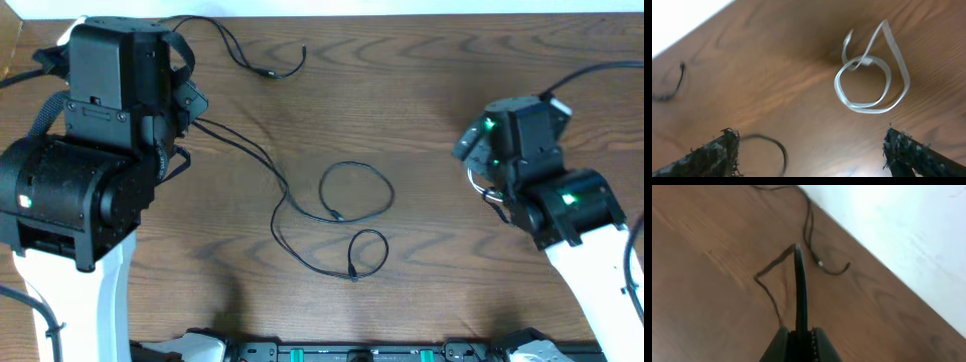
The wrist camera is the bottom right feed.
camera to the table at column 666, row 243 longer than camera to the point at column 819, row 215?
nope
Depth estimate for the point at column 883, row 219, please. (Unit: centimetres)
approximately 58.8 centimetres
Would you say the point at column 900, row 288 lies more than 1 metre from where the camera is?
nope
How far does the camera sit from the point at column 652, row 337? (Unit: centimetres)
approximately 42.4 centimetres
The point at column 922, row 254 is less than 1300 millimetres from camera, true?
yep
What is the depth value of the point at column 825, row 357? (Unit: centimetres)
approximately 6.9 centimetres
